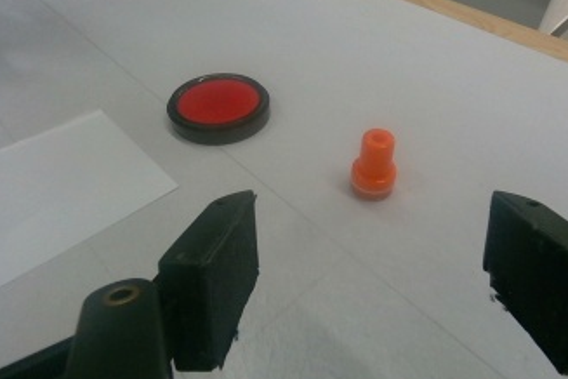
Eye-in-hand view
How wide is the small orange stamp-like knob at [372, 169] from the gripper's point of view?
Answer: About 0.022m, judging by the image.
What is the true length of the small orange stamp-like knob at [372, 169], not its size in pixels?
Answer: 0.039m end to end.
